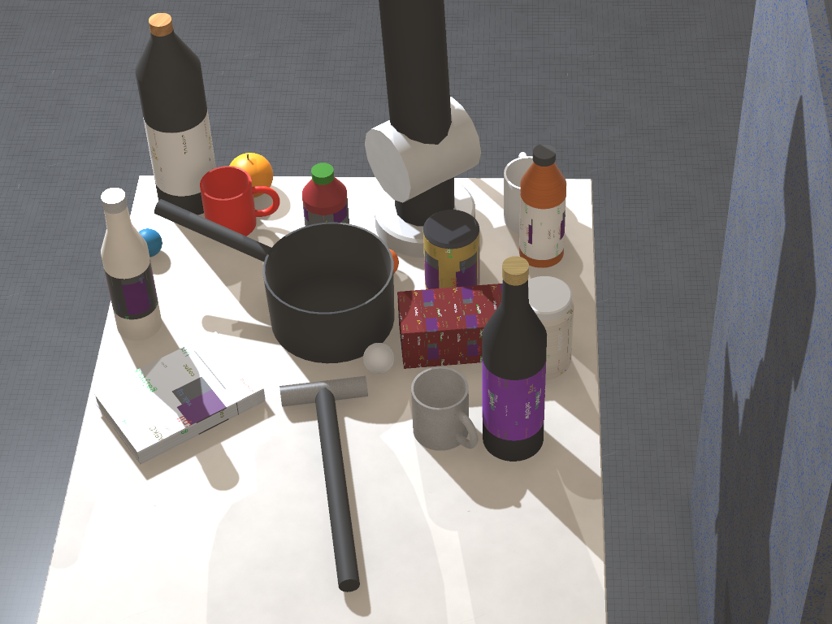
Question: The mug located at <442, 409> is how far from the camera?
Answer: ~214cm

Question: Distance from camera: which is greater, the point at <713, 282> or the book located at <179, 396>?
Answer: The point at <713, 282>

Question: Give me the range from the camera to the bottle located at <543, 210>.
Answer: ~234cm

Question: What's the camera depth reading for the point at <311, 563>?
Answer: ~209cm

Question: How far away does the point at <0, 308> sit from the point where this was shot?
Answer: ~346cm

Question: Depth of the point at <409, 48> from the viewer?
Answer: ~223cm

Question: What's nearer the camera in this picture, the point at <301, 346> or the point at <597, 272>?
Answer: The point at <301, 346>

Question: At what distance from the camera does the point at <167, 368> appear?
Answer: ~228cm

